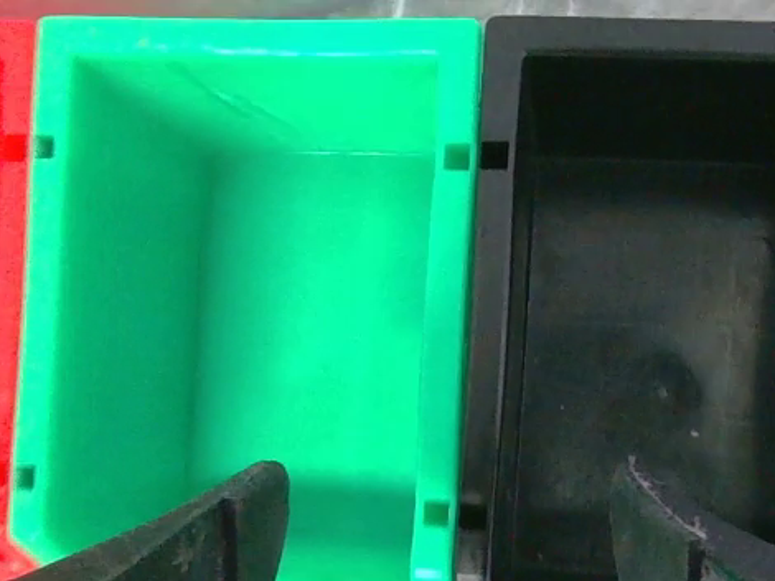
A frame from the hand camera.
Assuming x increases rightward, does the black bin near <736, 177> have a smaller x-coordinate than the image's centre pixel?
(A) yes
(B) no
B
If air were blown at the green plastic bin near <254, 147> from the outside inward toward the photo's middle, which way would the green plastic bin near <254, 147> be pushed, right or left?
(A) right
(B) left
A
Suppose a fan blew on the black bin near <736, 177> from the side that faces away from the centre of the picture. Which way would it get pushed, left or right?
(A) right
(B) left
B
